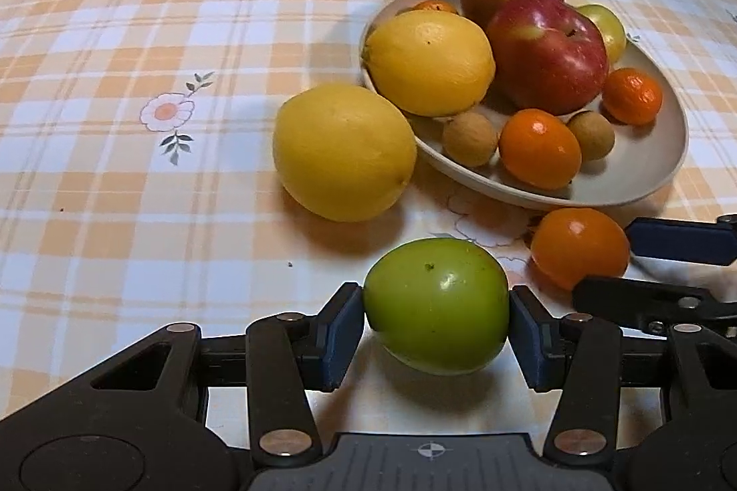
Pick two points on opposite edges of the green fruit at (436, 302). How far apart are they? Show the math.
True span ≈ 4.1 cm
Edges: (436, 237), (436, 374)
Span in the image = 374 − 237 = 137 px
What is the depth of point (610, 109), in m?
0.289
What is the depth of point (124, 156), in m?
0.217
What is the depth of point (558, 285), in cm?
21.4
